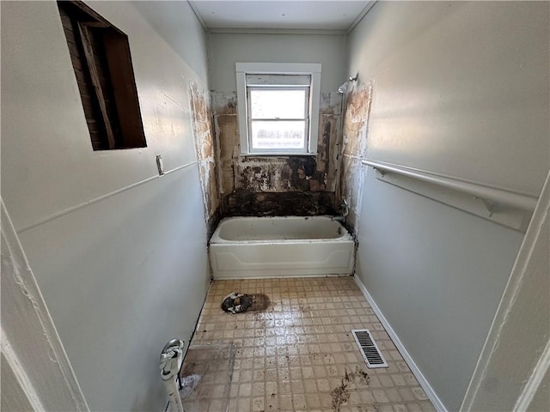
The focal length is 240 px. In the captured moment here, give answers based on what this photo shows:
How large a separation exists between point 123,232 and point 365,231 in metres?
1.89

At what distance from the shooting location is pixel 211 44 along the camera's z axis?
2480mm

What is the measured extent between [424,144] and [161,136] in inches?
56.2

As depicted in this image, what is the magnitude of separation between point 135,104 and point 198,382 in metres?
1.55

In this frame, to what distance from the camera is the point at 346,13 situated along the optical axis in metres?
2.13

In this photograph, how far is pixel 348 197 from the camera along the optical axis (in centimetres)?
257

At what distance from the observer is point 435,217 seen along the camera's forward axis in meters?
1.22

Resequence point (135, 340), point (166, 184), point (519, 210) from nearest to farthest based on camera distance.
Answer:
point (519, 210), point (135, 340), point (166, 184)

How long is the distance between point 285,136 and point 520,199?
2.37m

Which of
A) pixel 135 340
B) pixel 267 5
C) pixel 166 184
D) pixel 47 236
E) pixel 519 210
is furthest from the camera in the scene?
pixel 267 5

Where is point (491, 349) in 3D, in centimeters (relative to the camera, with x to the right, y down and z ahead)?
(42, 28, 45)

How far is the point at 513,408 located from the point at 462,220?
0.82m

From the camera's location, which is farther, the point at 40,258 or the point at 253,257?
the point at 253,257

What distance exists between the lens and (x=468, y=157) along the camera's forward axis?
997 mm

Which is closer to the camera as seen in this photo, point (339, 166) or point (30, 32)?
point (30, 32)

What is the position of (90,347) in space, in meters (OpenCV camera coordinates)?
(-0.55, 0.42, 0.71)

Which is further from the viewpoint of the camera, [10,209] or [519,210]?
[519,210]

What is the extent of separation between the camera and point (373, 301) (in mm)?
1968

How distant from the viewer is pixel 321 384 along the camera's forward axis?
4.52ft

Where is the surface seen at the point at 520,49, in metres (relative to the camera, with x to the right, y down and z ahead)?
(0.82, -0.53, 0.79)

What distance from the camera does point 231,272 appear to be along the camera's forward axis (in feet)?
7.87

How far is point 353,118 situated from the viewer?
2.39 m

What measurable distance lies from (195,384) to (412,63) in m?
2.28
